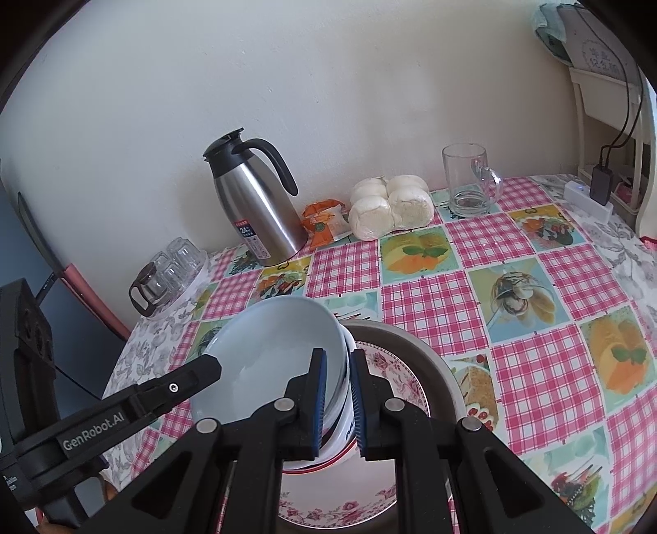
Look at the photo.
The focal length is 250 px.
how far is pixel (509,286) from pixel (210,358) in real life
About 33.3 centimeters.
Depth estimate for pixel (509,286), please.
Roughly 26.8 centimeters from the viewpoint.
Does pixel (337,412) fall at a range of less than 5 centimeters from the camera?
No.
